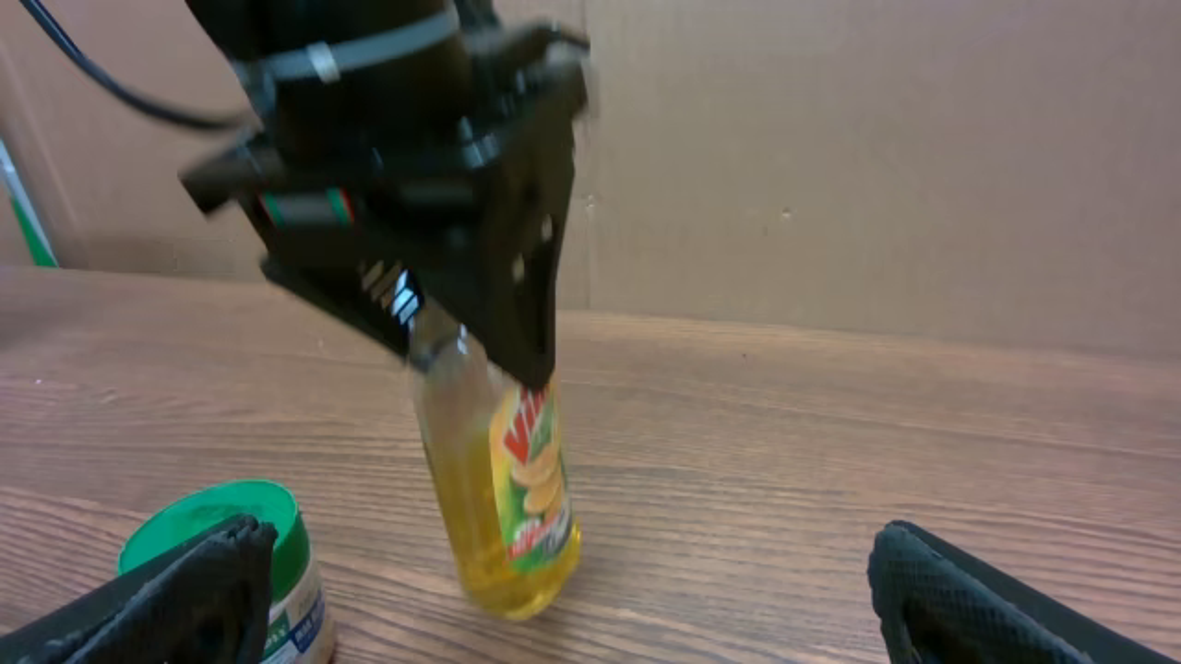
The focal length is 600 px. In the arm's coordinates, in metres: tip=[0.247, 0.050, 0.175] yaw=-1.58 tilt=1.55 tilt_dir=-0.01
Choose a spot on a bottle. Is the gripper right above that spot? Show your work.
Bottle: at (489, 425)
Going straight down, the gripper lands: below the image
Offset right in the image ≈ -0.035 m
Offset up in the image ≈ 0.103 m
Image right, in the arm's axes = (cos(yaw), sin(yaw)) = (cos(-1.58), sin(-1.58)) = (-0.009, -1.000)
Image up, in the arm's axes = (-sin(yaw), cos(yaw)) = (1.000, -0.009)
Move = offset right × image right + offset up × image up = -0.035 × (-0.009, -1.000) + 0.103 × (1.000, -0.009) = (0.103, 0.034) m
Goal = tip + move = (0.247, 0.050) + (0.103, 0.034) = (0.350, 0.084) m
Length of the move = √(0.103² + 0.034²) = 0.108 m
Lined up (within 0.02 m)? 0.108 ≥ 0.02, so no
